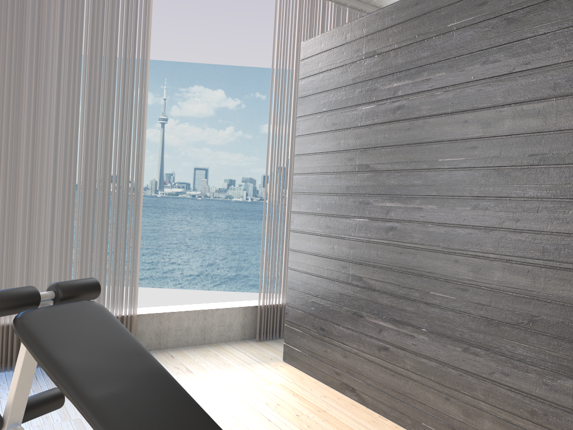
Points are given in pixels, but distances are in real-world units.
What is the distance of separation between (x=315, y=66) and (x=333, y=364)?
184 centimetres

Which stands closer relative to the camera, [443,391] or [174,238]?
[443,391]

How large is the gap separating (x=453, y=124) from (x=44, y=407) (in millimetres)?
2039

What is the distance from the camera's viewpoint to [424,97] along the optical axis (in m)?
2.39

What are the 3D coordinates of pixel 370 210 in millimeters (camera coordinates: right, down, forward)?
(455, -23, 2683)

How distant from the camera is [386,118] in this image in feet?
8.54

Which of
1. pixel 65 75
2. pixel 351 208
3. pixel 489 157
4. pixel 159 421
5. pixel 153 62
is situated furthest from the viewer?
pixel 153 62

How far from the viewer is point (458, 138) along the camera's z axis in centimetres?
222

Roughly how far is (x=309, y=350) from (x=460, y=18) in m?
2.05

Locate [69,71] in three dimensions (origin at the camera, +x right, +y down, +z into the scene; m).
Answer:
(-1.31, -0.86, 2.99)

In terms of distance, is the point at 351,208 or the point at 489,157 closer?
the point at 489,157

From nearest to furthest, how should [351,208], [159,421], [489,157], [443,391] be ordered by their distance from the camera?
[159,421]
[489,157]
[443,391]
[351,208]

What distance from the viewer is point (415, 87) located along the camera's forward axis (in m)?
2.44

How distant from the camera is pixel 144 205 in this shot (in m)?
32.1

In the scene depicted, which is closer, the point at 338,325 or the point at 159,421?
the point at 159,421

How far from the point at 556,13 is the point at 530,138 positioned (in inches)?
18.3

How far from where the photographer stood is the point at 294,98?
3.85 metres

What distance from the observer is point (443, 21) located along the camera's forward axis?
2.31 meters

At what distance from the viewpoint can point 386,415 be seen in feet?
8.29

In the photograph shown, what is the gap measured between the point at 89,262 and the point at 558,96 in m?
2.66

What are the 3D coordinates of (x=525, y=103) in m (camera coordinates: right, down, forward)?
(0.94, -0.44, 1.96)

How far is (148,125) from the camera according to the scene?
105 ft

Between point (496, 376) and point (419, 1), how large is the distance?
5.79 ft
